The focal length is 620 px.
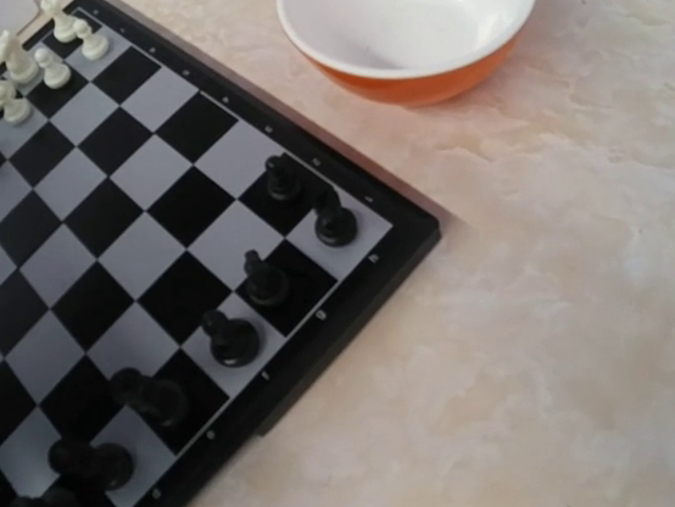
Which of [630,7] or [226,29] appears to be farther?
[226,29]

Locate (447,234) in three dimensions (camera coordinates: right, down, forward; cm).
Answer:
(4.8, -0.8, 26.9)

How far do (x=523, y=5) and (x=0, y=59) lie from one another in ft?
0.924

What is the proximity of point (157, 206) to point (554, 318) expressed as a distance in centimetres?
18.2

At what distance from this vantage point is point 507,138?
28.5 cm

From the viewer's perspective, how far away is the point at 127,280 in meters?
0.267

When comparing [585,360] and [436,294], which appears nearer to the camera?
[585,360]

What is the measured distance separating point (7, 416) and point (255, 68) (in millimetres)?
215

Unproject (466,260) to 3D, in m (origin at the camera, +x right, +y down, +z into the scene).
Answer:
(0.055, 0.003, 0.263)

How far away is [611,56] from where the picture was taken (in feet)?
0.966

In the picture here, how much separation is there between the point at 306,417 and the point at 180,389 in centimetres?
5.1

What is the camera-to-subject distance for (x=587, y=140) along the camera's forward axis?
0.909ft

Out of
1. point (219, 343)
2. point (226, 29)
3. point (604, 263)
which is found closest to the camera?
point (219, 343)

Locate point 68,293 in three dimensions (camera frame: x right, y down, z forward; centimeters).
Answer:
(-12.3, 1.8, 27.0)

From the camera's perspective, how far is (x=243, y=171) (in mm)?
281

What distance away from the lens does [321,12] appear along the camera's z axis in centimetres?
29.1

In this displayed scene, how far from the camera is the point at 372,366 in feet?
0.823

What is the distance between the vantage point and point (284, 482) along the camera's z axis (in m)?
0.237

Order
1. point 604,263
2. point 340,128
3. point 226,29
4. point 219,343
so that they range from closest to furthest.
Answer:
point 219,343 < point 604,263 < point 340,128 < point 226,29

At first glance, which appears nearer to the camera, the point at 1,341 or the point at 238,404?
the point at 238,404

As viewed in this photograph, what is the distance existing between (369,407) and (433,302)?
5.1 cm

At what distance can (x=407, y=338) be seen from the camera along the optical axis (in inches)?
9.97

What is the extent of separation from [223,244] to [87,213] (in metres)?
0.076
